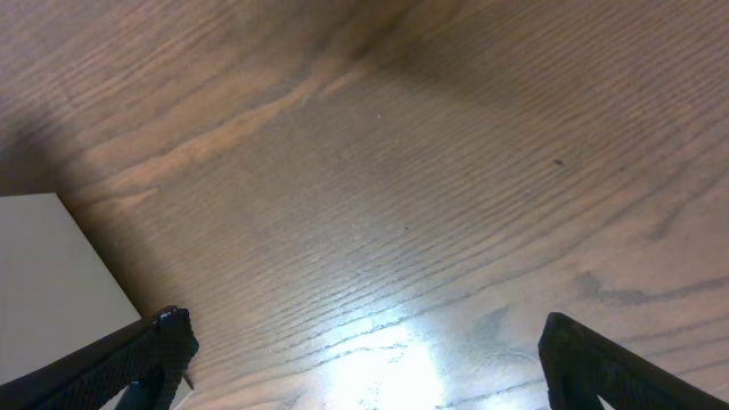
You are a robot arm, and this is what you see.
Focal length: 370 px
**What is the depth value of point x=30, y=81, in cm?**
27.3 centimetres.

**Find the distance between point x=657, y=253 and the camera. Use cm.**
23.0 centimetres.

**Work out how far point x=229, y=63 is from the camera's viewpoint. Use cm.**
25.3 centimetres.

